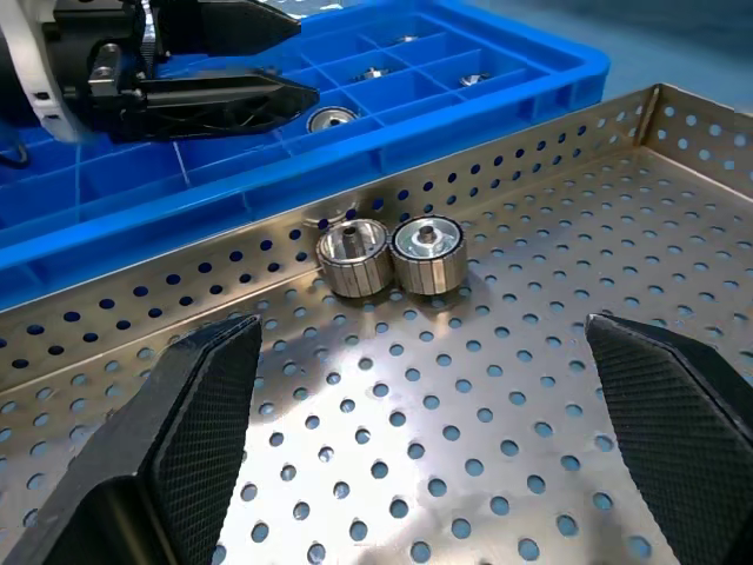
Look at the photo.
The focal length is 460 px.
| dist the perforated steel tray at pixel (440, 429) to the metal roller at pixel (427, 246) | 3.2 in |
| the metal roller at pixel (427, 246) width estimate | 1.3 in |
